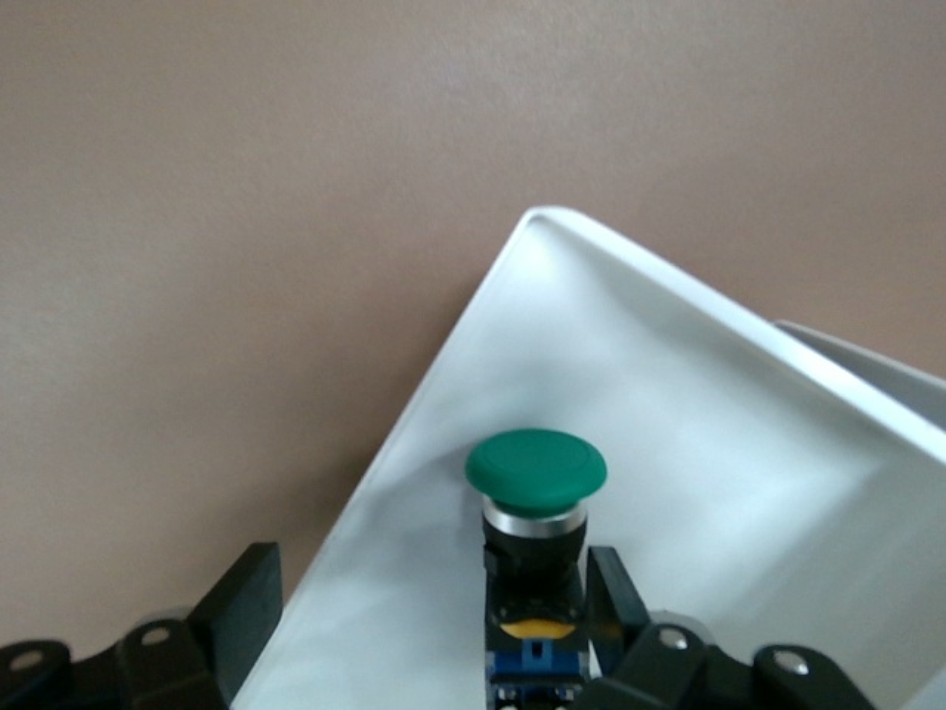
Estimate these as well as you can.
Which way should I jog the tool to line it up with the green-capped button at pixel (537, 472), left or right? right
